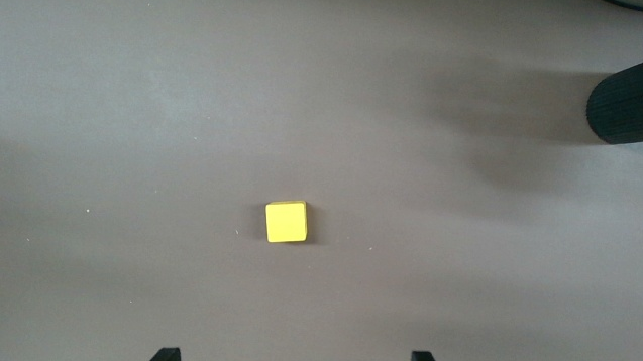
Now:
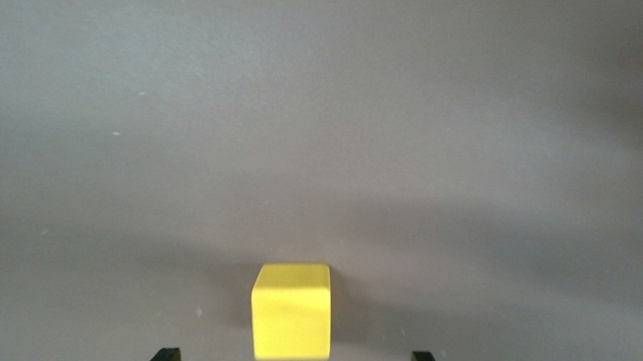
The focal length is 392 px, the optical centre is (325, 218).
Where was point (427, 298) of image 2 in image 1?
[358, 217]
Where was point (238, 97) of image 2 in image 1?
[256, 118]
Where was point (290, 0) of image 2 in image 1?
[279, 72]
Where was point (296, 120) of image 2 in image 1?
[284, 128]
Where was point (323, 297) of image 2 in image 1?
[300, 208]
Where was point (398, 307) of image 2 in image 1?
[343, 223]
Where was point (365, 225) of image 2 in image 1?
[322, 179]
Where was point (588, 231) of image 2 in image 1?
[438, 176]
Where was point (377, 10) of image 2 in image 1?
[320, 74]
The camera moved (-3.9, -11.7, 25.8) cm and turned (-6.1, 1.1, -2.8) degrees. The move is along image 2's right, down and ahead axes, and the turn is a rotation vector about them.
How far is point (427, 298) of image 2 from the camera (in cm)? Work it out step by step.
Same point in image 1: (358, 217)
Lens distortion: small
Without the rotation = (358, 217) rotated by (6.1, -1.1, 2.8) degrees = (352, 177)
Disparity in y = 177 − 298 = -121 px
Pixels from centre = 177 − 218 = -41 px
Depth = (focal length × move down − pixels from centre × move ahead) ÷ disparity = (392 × (-11.7) − (-41) × 25.8) ÷ (-121) = (-4586.4 − (-1057.8)) ÷ (-121) = -3528.6 ÷ (-121) = 29.2 cm
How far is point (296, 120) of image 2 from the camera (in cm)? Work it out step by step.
Same point in image 1: (284, 128)
Lens distortion: small
Without the rotation = (284, 128) rotated by (6.1, -1.1, 2.8) degrees = (281, 80)
Disparity in y = 80 − 120 = -40 px
Pixels from centre = 80 − 218 = -138 px
Depth = (focal length × move down − pixels from centre × move ahead) ÷ disparity = (392 × (-11.7) − (-138) × 25.8) ÷ (-40) = (-4586.4 − (-3560.4)) ÷ (-40) = -1026 ÷ (-40) = 25.6 cm
